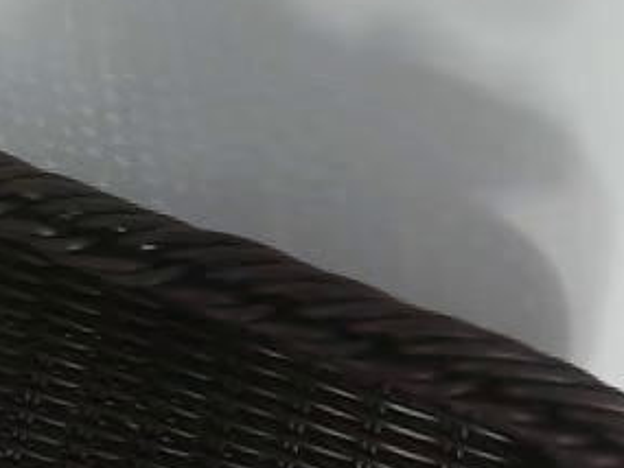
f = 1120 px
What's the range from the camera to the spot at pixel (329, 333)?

0.211 metres.

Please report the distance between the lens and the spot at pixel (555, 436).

0.196 metres.

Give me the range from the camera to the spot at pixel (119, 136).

0.334 metres.

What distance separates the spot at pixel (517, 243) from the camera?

0.303 metres.

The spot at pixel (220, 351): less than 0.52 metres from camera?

Yep.

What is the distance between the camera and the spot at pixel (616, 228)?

0.297 metres.

